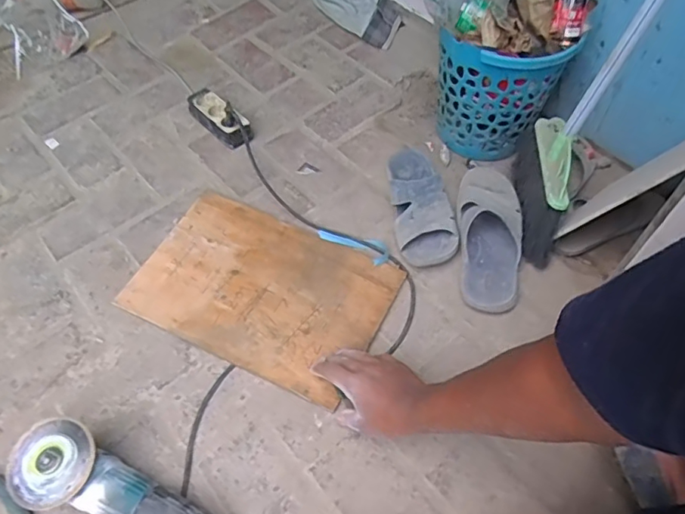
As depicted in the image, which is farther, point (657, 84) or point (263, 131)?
point (263, 131)

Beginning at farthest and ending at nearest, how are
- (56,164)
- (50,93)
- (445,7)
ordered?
(50,93) → (56,164) → (445,7)

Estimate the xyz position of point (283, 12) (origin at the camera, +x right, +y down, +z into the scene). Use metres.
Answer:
(-0.145, -0.599, 1.297)

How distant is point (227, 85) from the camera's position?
115.5cm

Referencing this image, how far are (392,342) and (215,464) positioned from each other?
30.6 centimetres

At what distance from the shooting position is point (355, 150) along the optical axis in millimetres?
1045

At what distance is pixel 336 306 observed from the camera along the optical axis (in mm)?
835

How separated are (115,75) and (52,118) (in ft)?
0.55

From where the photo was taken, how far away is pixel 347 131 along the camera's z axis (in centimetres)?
106.7

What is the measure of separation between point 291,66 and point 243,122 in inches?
10.01

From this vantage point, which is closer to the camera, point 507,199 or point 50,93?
point 507,199

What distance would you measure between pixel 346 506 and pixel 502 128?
692 millimetres

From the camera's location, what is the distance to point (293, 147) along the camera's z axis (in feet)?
3.41

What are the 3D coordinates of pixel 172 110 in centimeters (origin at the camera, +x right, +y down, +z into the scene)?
(-36.1, -31.0, 112.0)

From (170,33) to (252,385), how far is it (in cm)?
94.5

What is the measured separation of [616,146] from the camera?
1026mm

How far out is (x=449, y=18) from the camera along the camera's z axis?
886mm

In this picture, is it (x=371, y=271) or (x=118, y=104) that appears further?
(x=118, y=104)

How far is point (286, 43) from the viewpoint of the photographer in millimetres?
1235

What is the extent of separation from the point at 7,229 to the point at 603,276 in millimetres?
1042

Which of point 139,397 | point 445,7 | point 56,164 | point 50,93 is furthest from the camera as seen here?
point 50,93

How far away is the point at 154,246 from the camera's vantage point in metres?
0.93

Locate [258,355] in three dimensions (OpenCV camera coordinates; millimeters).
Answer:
(-126, 148, 795)
